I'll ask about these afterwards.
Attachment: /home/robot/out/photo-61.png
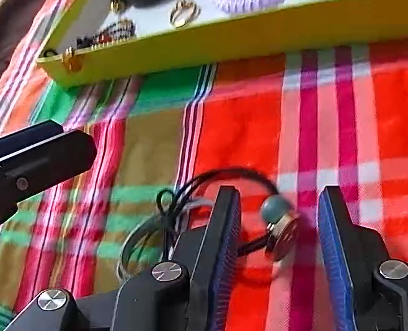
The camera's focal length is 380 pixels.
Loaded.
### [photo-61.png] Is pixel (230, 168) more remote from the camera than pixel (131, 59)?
No.

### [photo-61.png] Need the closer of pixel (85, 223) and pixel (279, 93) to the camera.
pixel (279, 93)

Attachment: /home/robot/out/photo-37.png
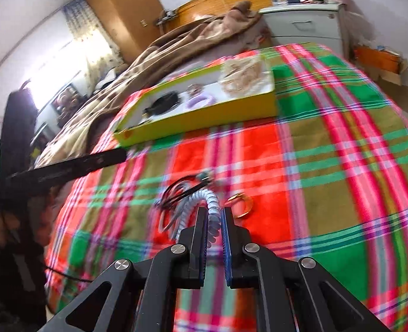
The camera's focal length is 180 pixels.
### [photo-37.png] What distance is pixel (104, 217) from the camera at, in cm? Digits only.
21.7

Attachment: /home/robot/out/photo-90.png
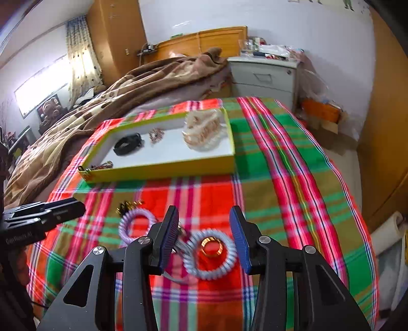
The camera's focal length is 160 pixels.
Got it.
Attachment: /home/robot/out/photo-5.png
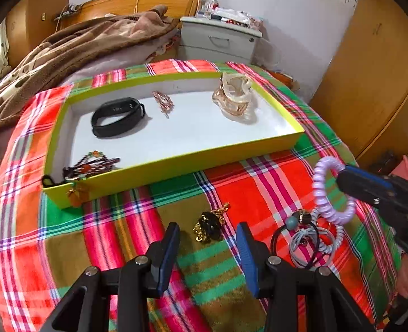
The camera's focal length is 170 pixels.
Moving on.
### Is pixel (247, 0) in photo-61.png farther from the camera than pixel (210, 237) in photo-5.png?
Yes.

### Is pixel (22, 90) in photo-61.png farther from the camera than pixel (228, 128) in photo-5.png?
Yes.

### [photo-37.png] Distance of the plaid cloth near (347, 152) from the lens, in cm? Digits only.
13.1

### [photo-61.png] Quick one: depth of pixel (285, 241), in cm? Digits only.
13.9

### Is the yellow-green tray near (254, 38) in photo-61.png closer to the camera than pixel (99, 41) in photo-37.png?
Yes.

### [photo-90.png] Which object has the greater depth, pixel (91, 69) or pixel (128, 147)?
pixel (91, 69)

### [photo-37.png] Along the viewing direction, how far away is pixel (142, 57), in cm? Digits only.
121.8

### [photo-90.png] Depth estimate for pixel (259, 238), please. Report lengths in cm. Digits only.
7.7

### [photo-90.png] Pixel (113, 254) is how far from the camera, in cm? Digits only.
6.7

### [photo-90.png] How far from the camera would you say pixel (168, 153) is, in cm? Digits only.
26.7

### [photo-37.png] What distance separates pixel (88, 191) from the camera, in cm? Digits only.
27.9

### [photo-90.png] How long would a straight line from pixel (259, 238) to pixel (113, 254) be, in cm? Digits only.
8.1

